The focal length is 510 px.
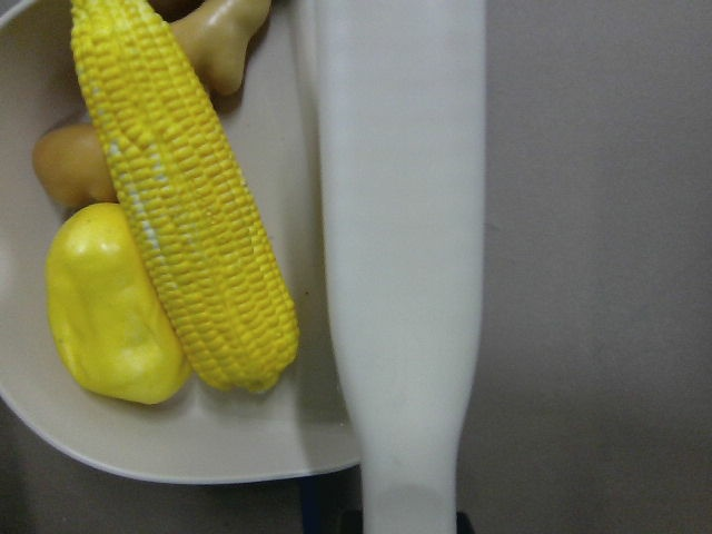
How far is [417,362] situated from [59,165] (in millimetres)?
193

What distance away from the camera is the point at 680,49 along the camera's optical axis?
244 millimetres

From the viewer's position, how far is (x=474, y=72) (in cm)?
10.8

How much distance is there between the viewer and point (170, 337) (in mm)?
226

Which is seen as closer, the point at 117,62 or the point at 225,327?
the point at 117,62

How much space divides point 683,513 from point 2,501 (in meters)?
0.393

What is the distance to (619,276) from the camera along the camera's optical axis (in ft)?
0.855

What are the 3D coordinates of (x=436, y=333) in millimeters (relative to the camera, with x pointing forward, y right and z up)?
(112, 17, -15)

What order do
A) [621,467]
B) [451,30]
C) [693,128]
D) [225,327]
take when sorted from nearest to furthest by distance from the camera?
1. [451,30]
2. [225,327]
3. [693,128]
4. [621,467]

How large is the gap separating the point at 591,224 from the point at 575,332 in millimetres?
56

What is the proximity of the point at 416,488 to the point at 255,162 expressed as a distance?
18.8 cm

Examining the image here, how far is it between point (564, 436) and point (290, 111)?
0.727 feet

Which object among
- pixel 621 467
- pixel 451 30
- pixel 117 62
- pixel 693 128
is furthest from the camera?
pixel 621 467

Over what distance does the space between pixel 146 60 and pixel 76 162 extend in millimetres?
63

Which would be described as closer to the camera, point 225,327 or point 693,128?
point 225,327

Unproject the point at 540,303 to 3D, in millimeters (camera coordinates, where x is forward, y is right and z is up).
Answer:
(266, 94, -20)

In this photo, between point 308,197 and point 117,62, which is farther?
point 308,197

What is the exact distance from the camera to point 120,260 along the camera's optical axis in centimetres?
21.4

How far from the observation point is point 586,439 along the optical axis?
273 mm

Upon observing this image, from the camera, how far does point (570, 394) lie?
27.1cm

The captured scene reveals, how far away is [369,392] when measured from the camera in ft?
0.378

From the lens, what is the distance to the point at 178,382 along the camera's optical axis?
0.234m

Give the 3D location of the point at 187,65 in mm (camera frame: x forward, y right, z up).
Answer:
(203, -67, 79)
